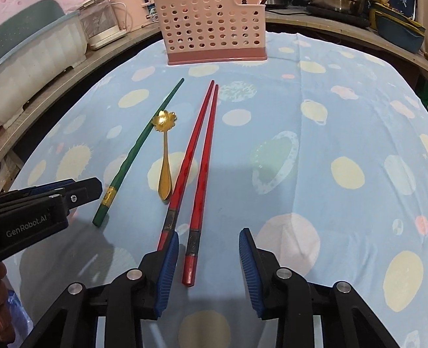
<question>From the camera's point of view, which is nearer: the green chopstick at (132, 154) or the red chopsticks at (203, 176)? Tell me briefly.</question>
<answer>The red chopsticks sits closer.</answer>
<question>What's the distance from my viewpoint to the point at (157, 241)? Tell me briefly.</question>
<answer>Maybe 14.1 cm.</answer>
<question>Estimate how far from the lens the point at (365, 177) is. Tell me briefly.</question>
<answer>That's 14.5 cm.</answer>
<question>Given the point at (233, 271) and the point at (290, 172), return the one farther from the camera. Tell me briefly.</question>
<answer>Looks like the point at (290, 172).</answer>
